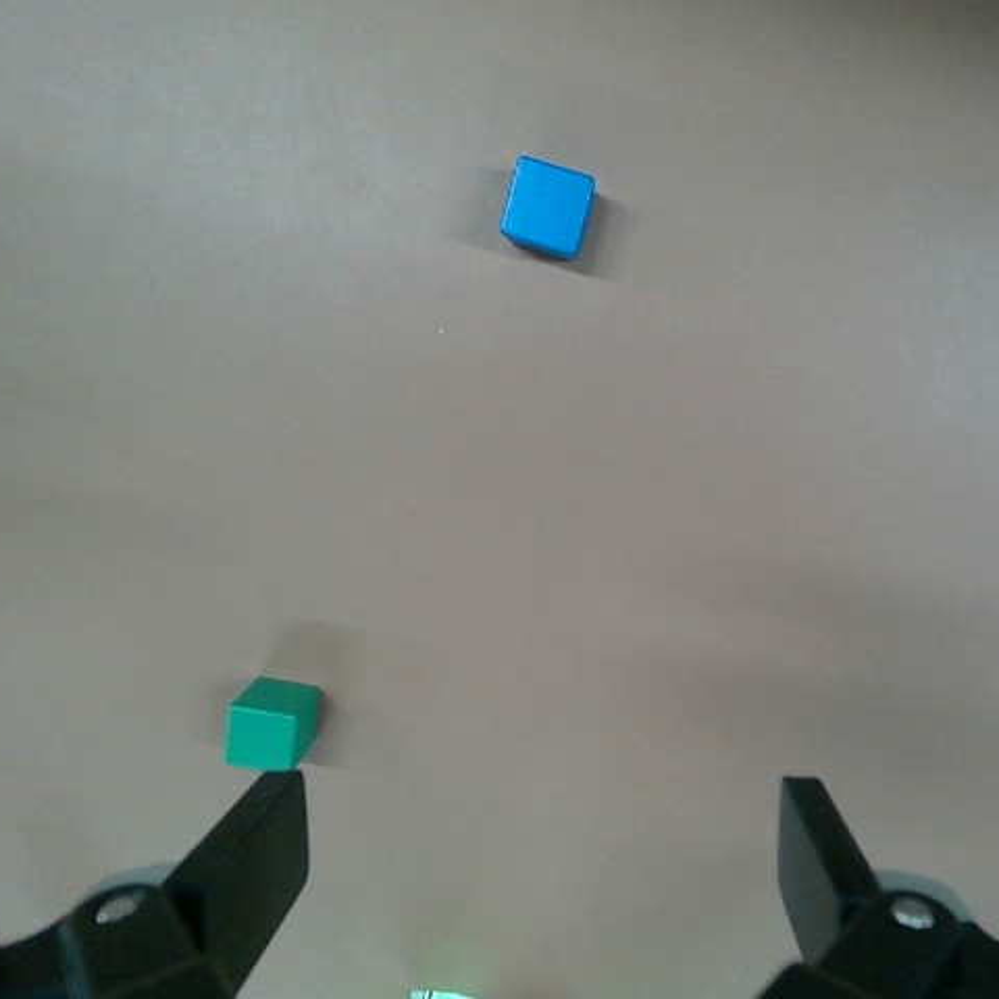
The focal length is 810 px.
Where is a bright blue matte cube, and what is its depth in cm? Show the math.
Position in the image: (550, 198)
Edge pixels: (537, 250), (559, 167)
Size in pixels = √((559 − 537)² + (250 − 167)²) = 86 px
True size ≈ 5.2 cm
Depth = focal length × true size ÷ size in pixels = 810 × 5.2 ÷ 86 = 49.0 cm
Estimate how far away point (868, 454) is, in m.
0.592
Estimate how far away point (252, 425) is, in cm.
58.3
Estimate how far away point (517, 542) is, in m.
0.604
